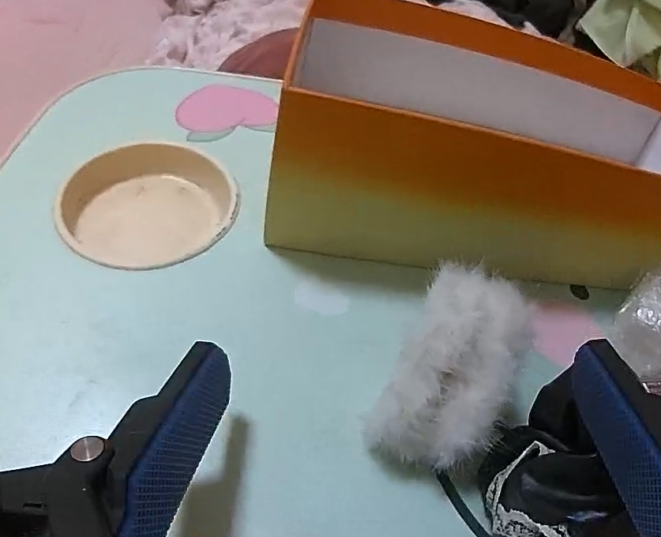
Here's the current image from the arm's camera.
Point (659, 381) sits 14.8 centimetres from the camera.
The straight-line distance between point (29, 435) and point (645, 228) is 22.5 centimetres.
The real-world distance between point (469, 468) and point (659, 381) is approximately 8.3 centimetres.
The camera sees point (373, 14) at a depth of 21.2 centimetres.
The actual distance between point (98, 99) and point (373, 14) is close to 15.2 centimetres.
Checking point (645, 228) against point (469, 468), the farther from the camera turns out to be point (645, 228).
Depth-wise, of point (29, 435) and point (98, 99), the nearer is point (29, 435).
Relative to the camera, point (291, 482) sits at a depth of 12.3 centimetres.
